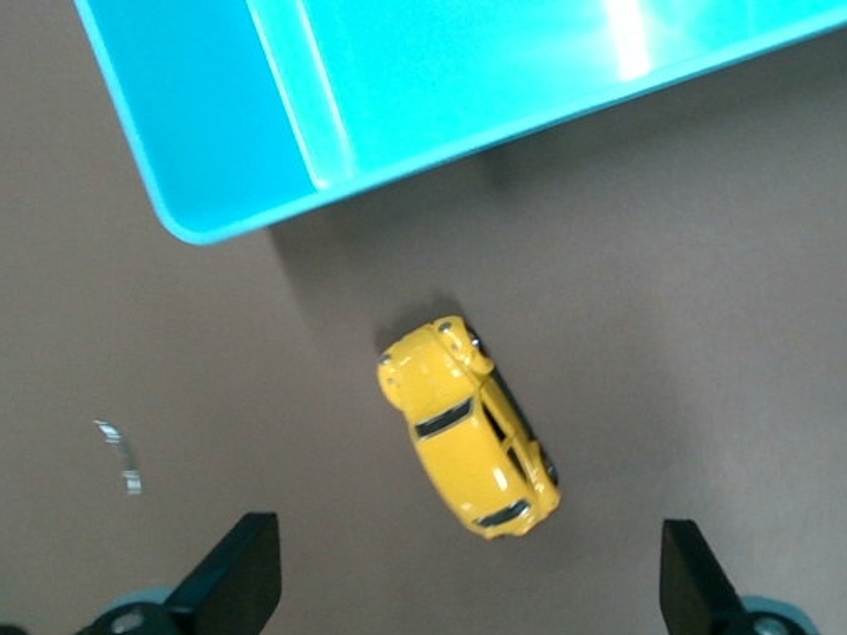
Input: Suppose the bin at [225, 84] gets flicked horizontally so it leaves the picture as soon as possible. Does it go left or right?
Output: Left.
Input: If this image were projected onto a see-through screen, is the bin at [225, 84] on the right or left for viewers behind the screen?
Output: Right.
